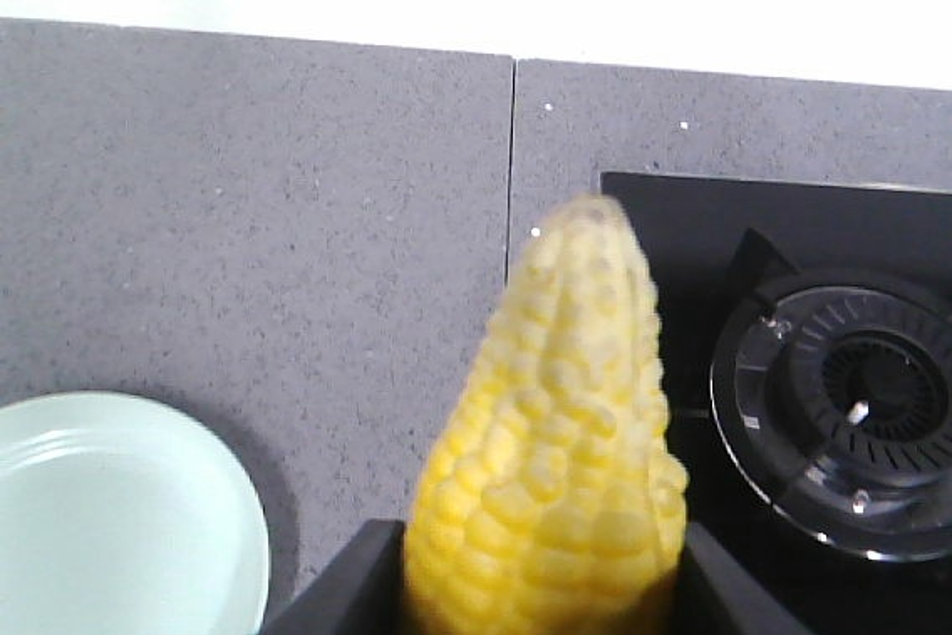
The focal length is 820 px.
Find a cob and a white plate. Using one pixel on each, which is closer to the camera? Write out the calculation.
Cob: at (542, 548), depth ≈ 9.4 cm
White plate: at (136, 535), depth ≈ 40.5 cm
Compare the depths: 9.4 < 40.5
Closer to the camera: cob
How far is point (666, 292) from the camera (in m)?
0.51
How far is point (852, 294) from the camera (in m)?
0.50
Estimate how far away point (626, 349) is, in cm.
10.1
